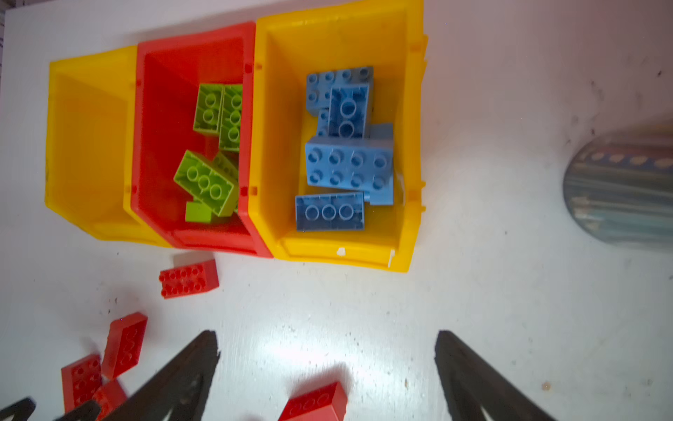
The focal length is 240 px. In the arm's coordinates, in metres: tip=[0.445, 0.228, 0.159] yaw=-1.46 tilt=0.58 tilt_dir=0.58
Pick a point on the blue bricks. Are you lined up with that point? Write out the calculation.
Blue bricks: pixel (349, 165)
Where the gripper would land: (362, 270)
Error right in the picture ≈ -0.001 m
Error up in the picture ≈ 0.085 m
Picture right, in the arm's axes = (cos(yaw), sin(yaw)) = (cos(-1.46), sin(-1.46)) = (0.111, -0.994)
Picture up, in the arm's axes = (-sin(yaw), cos(yaw)) = (0.994, 0.111)
Move = error right × picture right + error up × picture up = -0.001 × (0.111, -0.994) + 0.085 × (0.994, 0.111) = (0.084, 0.010) m
Target = tip + move = (0.445, 0.228) + (0.084, 0.010) = (0.529, 0.238) m
Length of the move = √(0.084² + 0.010²) = 0.085 m
Lined up (within 0.02 m)? 0.085 ≥ 0.02, so no
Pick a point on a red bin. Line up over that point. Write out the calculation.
Red bin: pixel (164, 90)
Where the gripper would land: (362, 270)
Error right in the picture ≈ -0.182 m
Error up in the picture ≈ 0.166 m
Picture right, in the arm's axes = (cos(yaw), sin(yaw)) = (cos(-1.46), sin(-1.46)) = (0.111, -0.994)
Picture up, in the arm's axes = (-sin(yaw), cos(yaw)) = (0.994, 0.111)
Move = error right × picture right + error up × picture up = -0.182 × (0.111, -0.994) + 0.166 × (0.994, 0.111) = (0.145, 0.199) m
Target = tip + move = (0.445, 0.228) + (0.145, 0.199) = (0.590, 0.427) m
Length of the move = √(0.145² + 0.199²) = 0.246 m
Lined up to begin with (within 0.02 m)? 0.246 ≥ 0.02, so no
